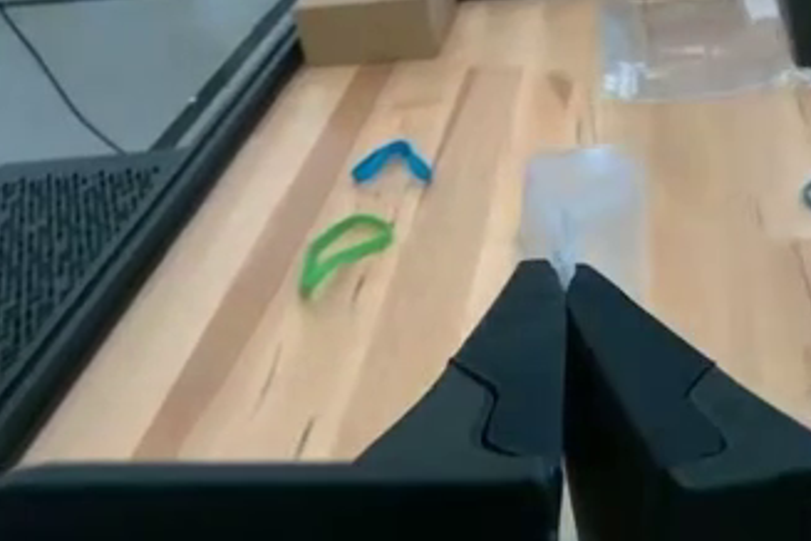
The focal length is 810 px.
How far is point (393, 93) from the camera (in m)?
0.576
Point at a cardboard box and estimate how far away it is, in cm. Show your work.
Location: (373, 11)
Opposite edges: (295, 14), (453, 0)
Size in pixels = sqrt((453 - 295)**2 + (14 - 0)**2) = 159 px
Real size ~ 12.3 cm
Depth = focal length * real size / size in pixels = 810 * 12.3 / 159 = 62.7 cm
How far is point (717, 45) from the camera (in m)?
0.562
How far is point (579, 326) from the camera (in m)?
0.085
